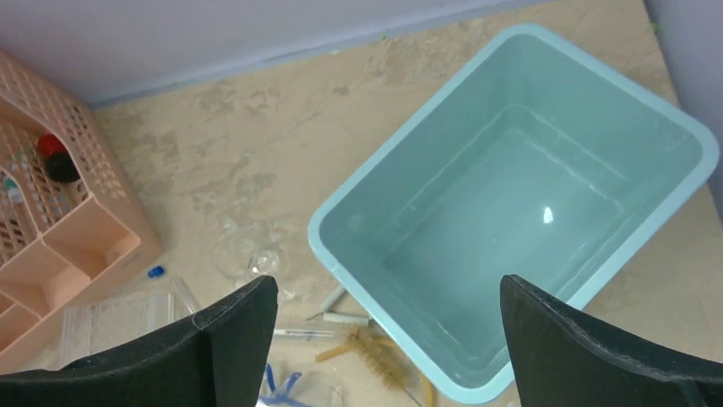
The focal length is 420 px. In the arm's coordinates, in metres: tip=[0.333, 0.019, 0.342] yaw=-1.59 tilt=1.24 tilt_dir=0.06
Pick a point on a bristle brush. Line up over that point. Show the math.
Bristle brush: pixel (376, 354)
Going straight down, the gripper lands at: (459, 351)
Error right in the picture ≈ -0.093 m
Error up in the picture ≈ -0.003 m
Picture right, in the arm's axes = (cos(yaw), sin(yaw)) = (cos(-1.59), sin(-1.59)) = (-0.019, -1.000)
Picture up, in the arm's axes = (-sin(yaw), cos(yaw)) = (1.000, -0.019)
Move = error right · picture right + error up · picture up = -0.093 · (-0.019, -1.000) + (-0.003) · (1.000, -0.019) = (-0.001, 0.093) m
New position = tip + move = (0.333, 0.019) + (-0.001, 0.093) = (0.332, 0.112) m
Distance to move = √((-0.001)² + 0.093²) = 0.093 m
Already lined up (within 0.02 m)? 0.093 ≥ 0.02, so no
